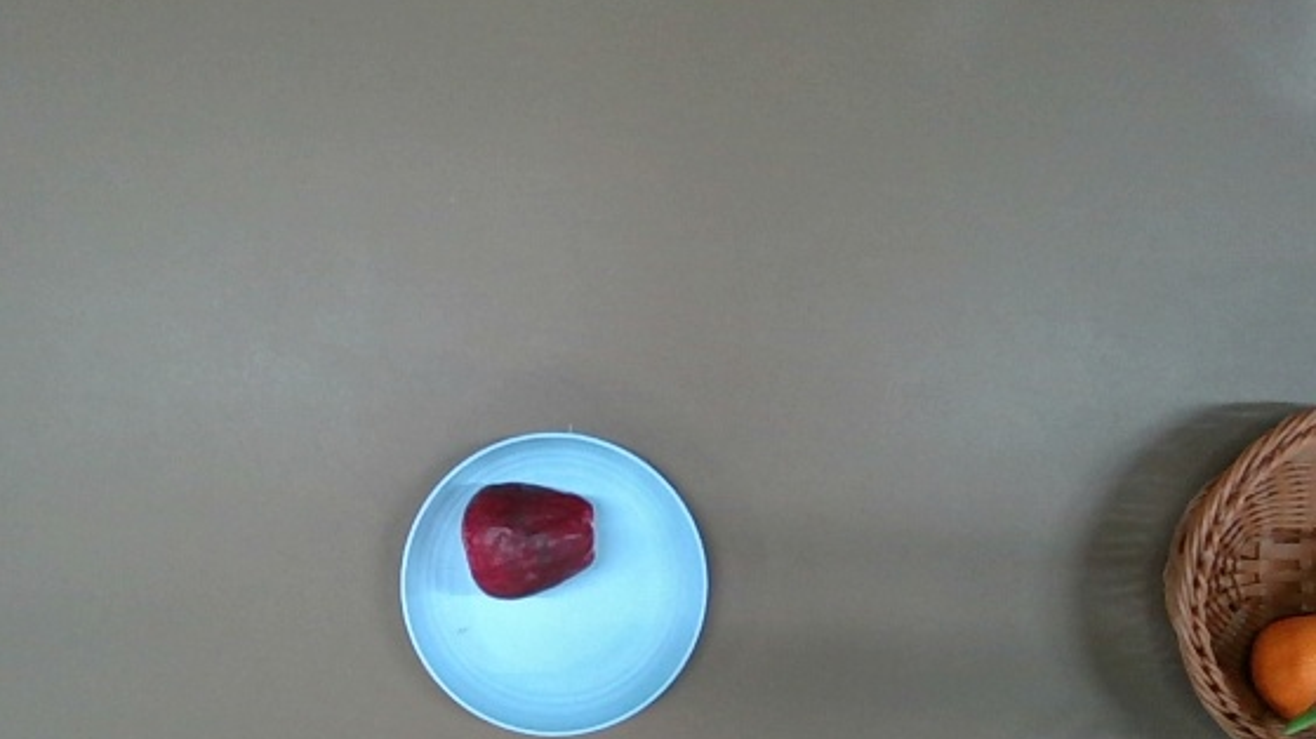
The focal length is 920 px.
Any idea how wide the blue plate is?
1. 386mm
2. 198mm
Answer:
2.
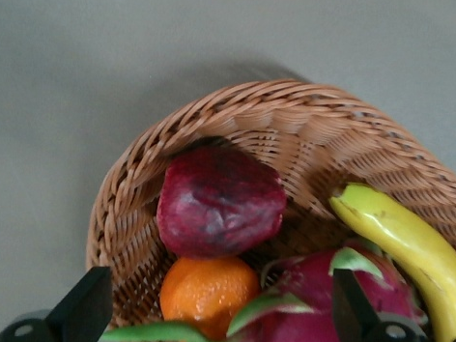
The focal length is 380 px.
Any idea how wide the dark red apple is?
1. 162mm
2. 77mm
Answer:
2.
